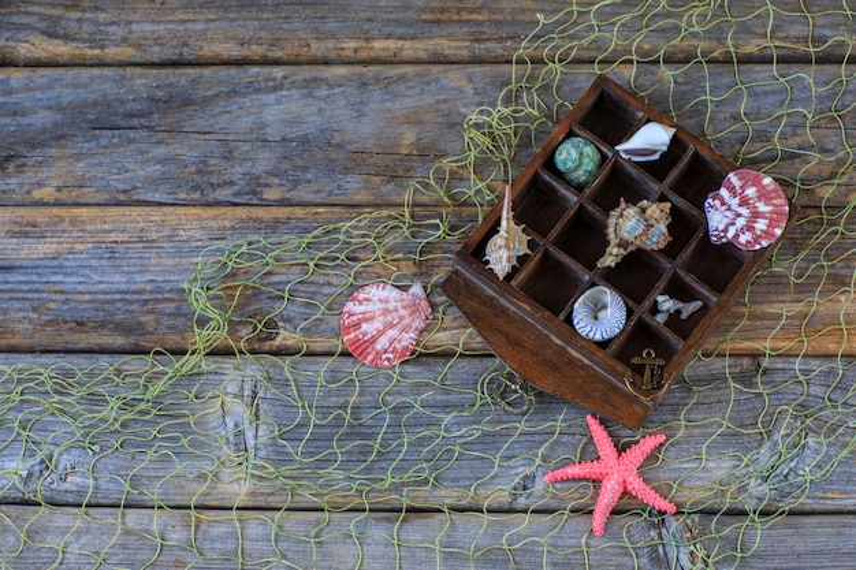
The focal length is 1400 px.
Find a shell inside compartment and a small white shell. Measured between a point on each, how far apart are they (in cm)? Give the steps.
Shell inside compartment: at (506, 241), depth ≈ 83.6 cm
Small white shell: at (646, 142), depth ≈ 85.1 cm
Difference across the image ≈ 10.5 cm
Depth difference = 85.1 − 83.6 = 1.5 cm
Straight-line distance = √(difference across the image² + depth difference²) = √(10.5² + 1.5²) = 10.6 cm
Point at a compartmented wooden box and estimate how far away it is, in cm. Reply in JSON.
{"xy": [579, 249], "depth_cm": 87.6}
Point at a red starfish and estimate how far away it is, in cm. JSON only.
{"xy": [614, 473], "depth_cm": 86.2}
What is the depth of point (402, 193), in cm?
92.3
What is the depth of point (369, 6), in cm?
94.5
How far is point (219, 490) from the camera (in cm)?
88.9
